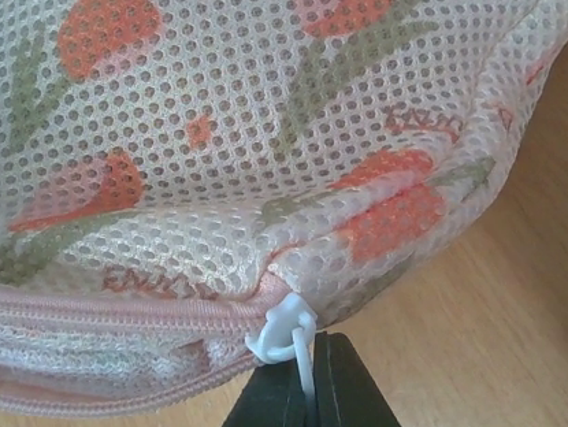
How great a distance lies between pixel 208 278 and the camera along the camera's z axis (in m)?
0.10

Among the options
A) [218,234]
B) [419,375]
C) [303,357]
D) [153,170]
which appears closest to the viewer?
[303,357]

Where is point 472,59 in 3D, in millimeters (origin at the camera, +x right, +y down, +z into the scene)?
(43, -35, 119)

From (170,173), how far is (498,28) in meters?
0.08

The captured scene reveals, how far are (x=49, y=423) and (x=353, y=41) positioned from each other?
219mm

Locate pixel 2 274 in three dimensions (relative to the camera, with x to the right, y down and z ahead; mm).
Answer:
(-53, 11, 105)

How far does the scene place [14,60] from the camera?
124 mm

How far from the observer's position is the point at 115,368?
0.10 metres

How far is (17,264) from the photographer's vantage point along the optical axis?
105 mm

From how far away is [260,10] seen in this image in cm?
12.1

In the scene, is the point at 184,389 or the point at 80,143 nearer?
the point at 184,389

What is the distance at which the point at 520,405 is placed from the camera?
0.438 feet

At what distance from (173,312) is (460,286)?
8.8 cm

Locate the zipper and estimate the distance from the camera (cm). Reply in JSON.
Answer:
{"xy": [65, 311], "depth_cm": 9.5}

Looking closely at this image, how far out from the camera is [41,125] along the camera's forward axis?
12.2 centimetres

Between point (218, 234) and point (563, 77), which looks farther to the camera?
point (563, 77)

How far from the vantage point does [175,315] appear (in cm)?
9.1

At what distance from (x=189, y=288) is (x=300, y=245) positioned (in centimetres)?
2.1
